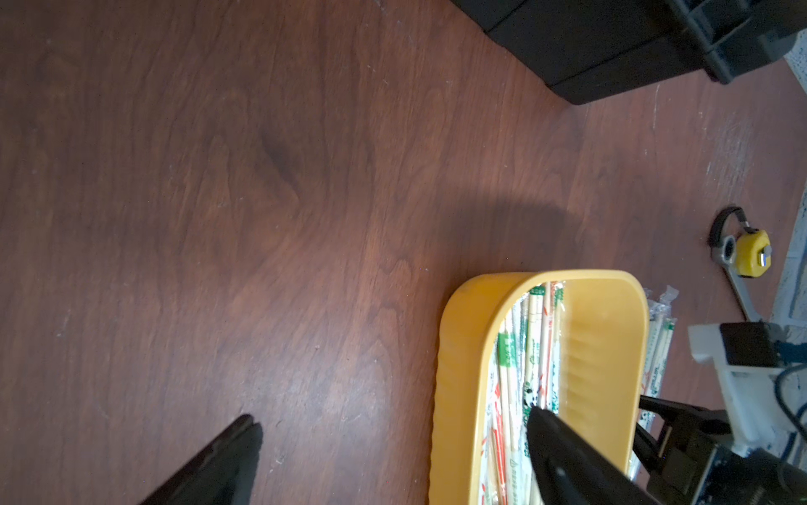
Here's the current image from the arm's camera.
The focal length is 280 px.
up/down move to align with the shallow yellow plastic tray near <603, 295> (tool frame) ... down by 0.04 m
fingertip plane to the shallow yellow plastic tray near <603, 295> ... 0.13 m
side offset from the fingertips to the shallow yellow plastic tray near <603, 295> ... right by 0.17 m
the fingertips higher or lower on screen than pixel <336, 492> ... higher
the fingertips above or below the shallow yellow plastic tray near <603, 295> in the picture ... below
